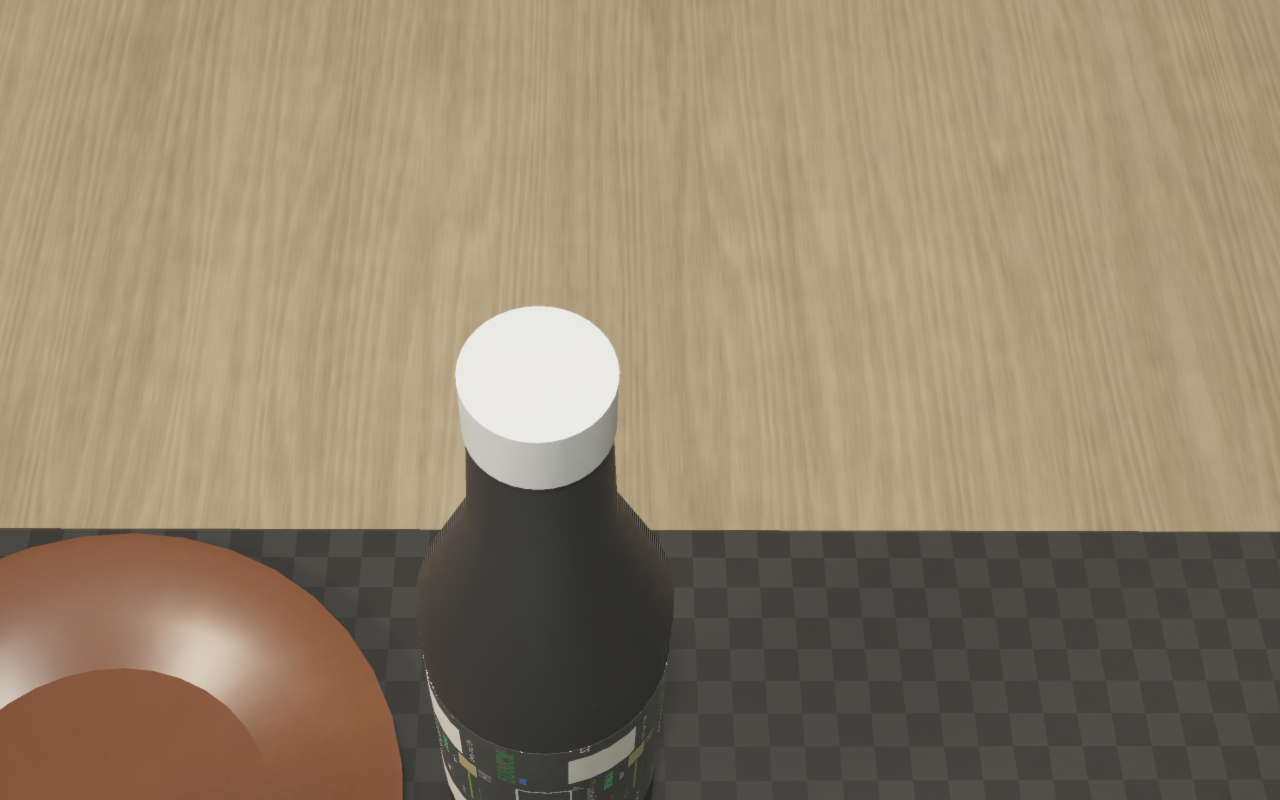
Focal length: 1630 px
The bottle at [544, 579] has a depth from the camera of 33.6cm.
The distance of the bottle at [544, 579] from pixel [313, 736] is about 18.5cm.
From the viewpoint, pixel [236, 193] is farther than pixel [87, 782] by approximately 125.9cm.
